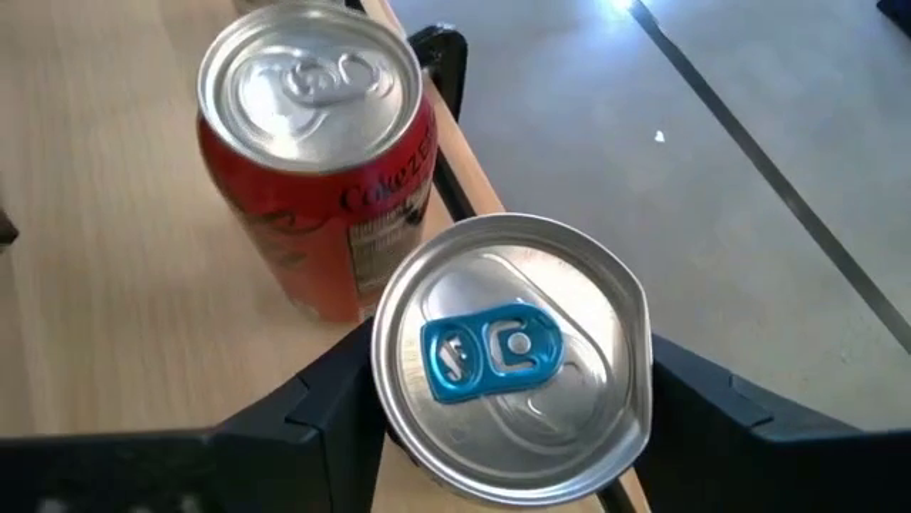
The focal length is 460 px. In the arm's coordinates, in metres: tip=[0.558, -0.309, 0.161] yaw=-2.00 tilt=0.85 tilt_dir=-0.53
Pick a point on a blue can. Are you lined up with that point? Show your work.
Blue can: at (501, 356)
Where the gripper would land, going straight down: (508, 336)
Gap right in the picture ~ -0.007 m
Gap up in the picture ~ -0.012 m
Picture right, in the arm's axes = (cos(yaw), sin(yaw)) = (cos(-2.00), sin(-2.00)) = (-0.416, -0.909)
Picture up, in the arm's axes = (-sin(yaw), cos(yaw)) = (0.909, -0.416)
Move = gap right * picture right + gap up * picture up = -0.007 * (-0.416, -0.909) + (-0.012) * (0.909, -0.416) = (-0.008, 0.011) m
Target = tip + move = (0.558, -0.309) + (-0.008, 0.011) = (0.550, -0.298) m
Length of the move = sqrt((-0.008)**2 + 0.011**2) = 0.014 m
Lined up (within 0.02 m)? 0.014 < 0.02, so yes
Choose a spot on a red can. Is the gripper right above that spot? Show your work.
Red can: at (318, 157)
Where the gripper would land, going straight down: (508, 336)
Gap right in the picture ~ -0.047 m
Gap up in the picture ~ 0.038 m
Picture right, in the arm's axes = (cos(yaw), sin(yaw)) = (cos(-2.00), sin(-2.00)) = (-0.416, -0.909)
Picture up, in the arm's axes = (-sin(yaw), cos(yaw)) = (0.909, -0.416)
Move = gap right * picture right + gap up * picture up = -0.047 * (-0.416, -0.909) + 0.038 * (0.909, -0.416) = (0.054, 0.027) m
Target = tip + move = (0.558, -0.309) + (0.054, 0.027) = (0.612, -0.282) m
Length of the move = sqrt(0.054**2 + 0.027**2) = 0.060 m
Lined up (within 0.02 m)? 0.060 >= 0.02, so no
